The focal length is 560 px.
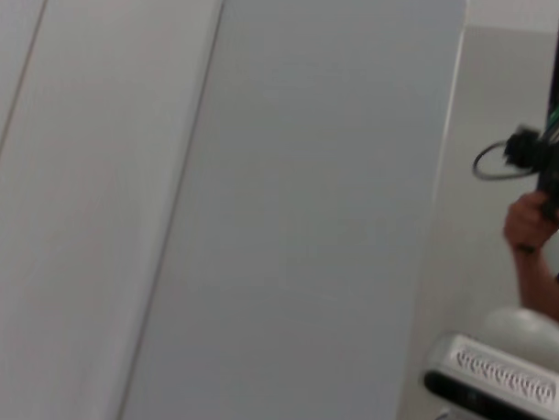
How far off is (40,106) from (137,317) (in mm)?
345

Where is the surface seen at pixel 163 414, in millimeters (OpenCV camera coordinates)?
(-157, 277, 757)

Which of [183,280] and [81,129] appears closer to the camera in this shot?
[81,129]

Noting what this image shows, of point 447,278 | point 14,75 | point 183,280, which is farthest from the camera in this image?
point 447,278

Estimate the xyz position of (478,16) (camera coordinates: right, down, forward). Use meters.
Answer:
(0.638, -0.622, 1.822)

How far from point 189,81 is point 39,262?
1.229ft

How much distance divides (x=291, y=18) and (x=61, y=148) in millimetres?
441

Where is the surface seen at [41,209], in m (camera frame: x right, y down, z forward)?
(-0.239, 0.000, 0.562)

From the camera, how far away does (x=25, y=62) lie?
0.521 m

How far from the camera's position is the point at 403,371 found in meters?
0.719

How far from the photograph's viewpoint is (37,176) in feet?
1.800

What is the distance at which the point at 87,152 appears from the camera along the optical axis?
24.47 inches

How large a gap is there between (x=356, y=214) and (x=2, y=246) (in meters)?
0.446

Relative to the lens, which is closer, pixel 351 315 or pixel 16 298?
pixel 16 298

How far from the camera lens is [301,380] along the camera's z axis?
2.418 ft

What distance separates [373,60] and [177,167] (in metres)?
0.327

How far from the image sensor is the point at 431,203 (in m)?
0.762

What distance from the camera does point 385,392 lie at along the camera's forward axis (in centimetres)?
71.6

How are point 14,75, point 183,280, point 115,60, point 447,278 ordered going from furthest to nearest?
point 447,278, point 183,280, point 115,60, point 14,75

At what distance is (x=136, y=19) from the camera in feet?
2.255

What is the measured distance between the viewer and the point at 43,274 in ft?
1.896

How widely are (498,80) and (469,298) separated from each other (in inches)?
25.26

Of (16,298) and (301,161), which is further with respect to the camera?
(301,161)
